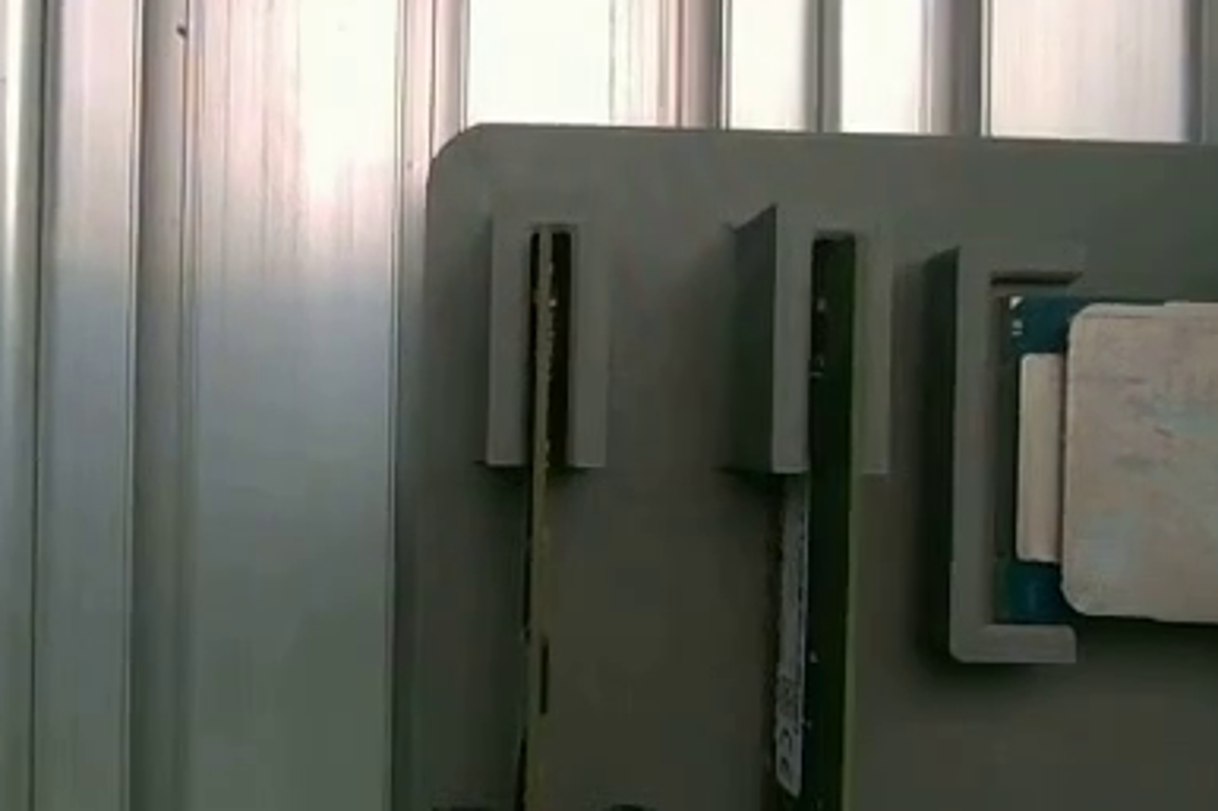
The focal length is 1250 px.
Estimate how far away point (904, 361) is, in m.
0.179
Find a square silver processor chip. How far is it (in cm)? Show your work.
Pixel: (1203, 465)
Edge pixels: (1213, 304), (1213, 623)
Size in pixels = 623 - 304 = 319 px
Real size ≈ 4.3 cm
Distance from the camera = focal length * real size / size in pixels = 1250 * 4.3 / 319 = 16.8 cm
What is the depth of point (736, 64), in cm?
18.9
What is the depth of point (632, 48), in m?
0.189
